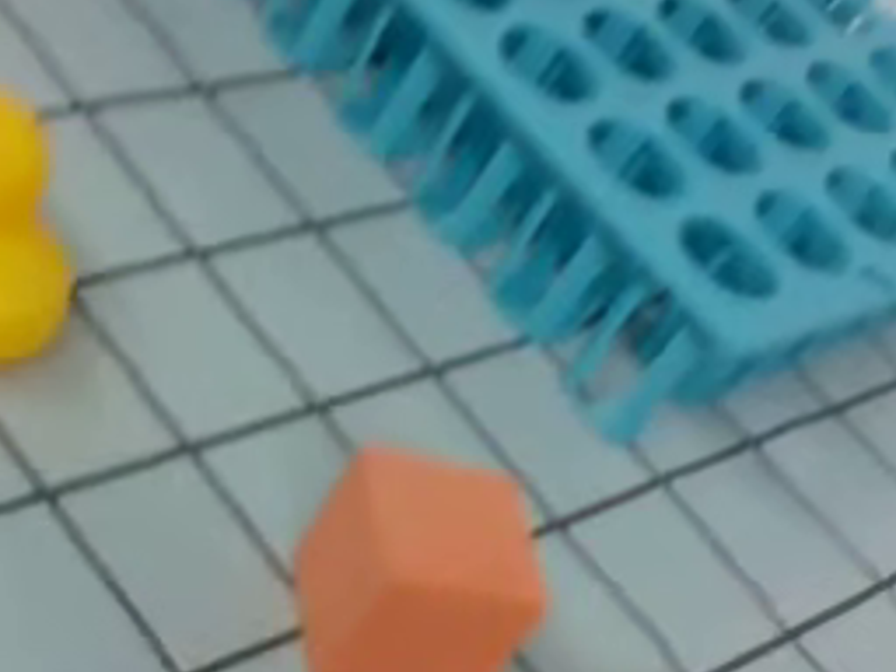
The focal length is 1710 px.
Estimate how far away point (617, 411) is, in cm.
52.7
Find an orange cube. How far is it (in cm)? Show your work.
Location: (414, 561)
Endpoints: (295, 558), (543, 601)
Span in the image = √((543 - 295)² + (601 - 558)²) = 252 px
True span ≈ 6.4 cm
Depth = focal length · true span / span in the image = 1710 · 6.4 / 252 = 43.4 cm
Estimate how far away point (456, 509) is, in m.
0.430
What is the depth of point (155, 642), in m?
0.421
